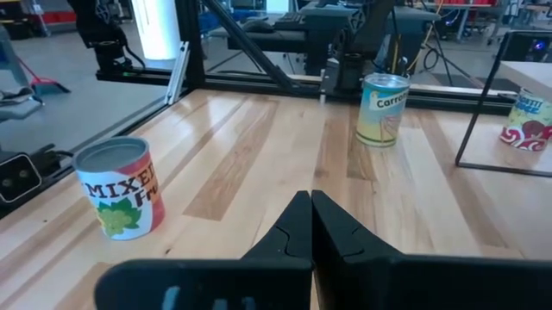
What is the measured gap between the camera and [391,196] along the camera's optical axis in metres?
0.341

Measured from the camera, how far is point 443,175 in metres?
0.382

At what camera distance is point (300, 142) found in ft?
1.491

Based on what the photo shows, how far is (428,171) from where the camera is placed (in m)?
0.389

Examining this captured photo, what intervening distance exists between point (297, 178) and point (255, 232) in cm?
10.7

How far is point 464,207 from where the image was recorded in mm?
326

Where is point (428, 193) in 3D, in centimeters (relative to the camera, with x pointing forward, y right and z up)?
(34.9, 18.9, -4.7)

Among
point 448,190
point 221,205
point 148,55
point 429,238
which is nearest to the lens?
point 429,238

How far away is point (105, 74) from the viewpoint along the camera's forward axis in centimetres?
70.9

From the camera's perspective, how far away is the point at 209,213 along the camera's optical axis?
312 millimetres

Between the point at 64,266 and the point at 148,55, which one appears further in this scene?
the point at 148,55

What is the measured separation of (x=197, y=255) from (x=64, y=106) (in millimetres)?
2934

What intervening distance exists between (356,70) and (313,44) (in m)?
0.487

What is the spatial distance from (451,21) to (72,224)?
5.013 meters

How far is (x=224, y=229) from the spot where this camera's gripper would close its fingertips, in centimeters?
20.4

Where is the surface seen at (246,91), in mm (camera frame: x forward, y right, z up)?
(659, -78, 154)

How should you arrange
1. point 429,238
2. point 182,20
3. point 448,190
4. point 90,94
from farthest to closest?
point 90,94 → point 182,20 → point 448,190 → point 429,238

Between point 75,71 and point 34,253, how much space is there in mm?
3943

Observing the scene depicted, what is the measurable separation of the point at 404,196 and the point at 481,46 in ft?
16.363

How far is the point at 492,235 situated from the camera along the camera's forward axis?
0.289 m

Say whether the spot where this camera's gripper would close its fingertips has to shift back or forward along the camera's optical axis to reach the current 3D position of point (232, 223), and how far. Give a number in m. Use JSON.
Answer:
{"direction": "forward", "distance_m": 0.190}

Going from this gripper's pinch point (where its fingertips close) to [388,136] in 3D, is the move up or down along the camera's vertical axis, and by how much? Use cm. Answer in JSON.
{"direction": "up", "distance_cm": 5.0}

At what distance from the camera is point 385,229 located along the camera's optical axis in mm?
296

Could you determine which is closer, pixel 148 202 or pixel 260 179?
pixel 148 202

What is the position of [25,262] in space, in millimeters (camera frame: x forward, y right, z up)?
(255, -236, -99)

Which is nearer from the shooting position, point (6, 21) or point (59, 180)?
point (59, 180)

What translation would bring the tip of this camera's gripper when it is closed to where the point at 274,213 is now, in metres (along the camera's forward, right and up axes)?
(0.206, -0.015, -0.046)
